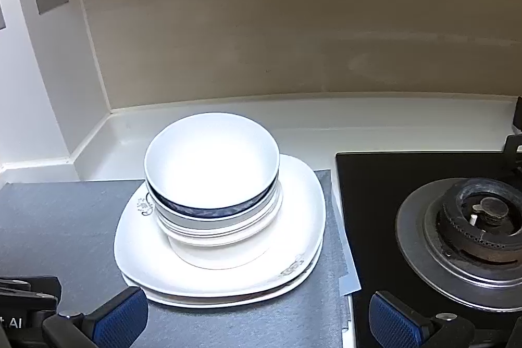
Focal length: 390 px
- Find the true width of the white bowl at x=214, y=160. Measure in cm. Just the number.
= 11.8
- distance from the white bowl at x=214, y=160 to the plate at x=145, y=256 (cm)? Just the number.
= 11.7
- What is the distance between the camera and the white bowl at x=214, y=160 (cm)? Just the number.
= 35.1
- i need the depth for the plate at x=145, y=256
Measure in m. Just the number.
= 0.371
